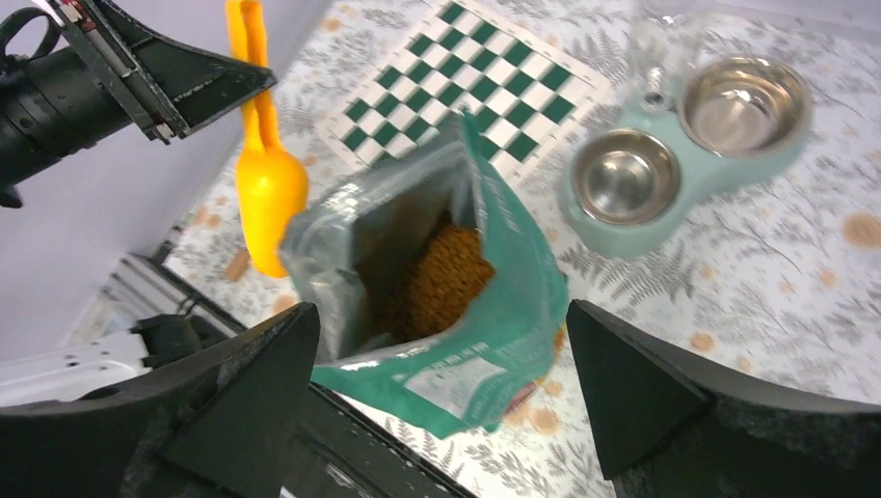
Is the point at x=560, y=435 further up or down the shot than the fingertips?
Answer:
down
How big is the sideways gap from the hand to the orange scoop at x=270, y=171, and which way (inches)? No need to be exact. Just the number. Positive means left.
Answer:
6
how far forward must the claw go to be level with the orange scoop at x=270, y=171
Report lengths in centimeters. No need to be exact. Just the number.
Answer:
21
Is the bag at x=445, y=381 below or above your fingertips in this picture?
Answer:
below
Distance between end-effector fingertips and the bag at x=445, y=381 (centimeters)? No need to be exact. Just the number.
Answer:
16
